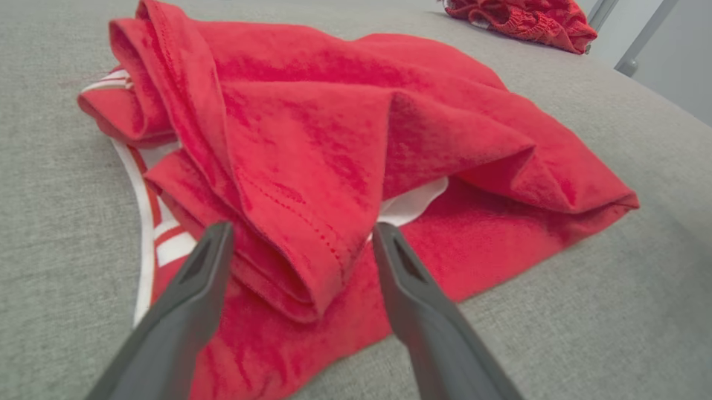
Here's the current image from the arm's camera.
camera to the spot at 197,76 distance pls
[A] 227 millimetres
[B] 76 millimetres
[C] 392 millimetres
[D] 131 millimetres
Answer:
D
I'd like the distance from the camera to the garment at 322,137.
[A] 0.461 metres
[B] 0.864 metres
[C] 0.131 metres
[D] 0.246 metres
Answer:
C
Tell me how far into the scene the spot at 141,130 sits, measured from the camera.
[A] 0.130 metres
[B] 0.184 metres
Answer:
A
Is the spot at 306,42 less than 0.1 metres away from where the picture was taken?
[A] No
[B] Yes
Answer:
A
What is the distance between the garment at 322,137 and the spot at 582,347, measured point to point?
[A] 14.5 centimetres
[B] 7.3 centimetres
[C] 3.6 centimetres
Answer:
A
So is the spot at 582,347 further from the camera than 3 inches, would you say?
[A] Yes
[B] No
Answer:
A
